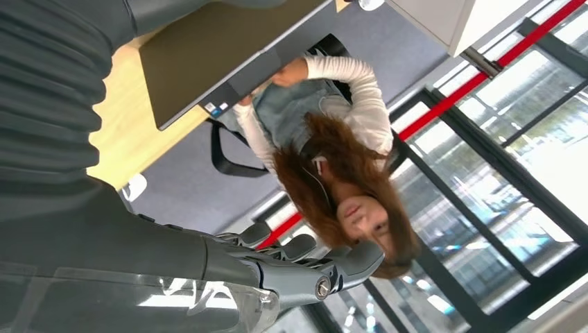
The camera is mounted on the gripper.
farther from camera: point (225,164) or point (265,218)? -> point (265,218)
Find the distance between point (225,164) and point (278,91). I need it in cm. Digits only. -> 33.8
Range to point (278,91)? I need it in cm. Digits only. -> 92.4
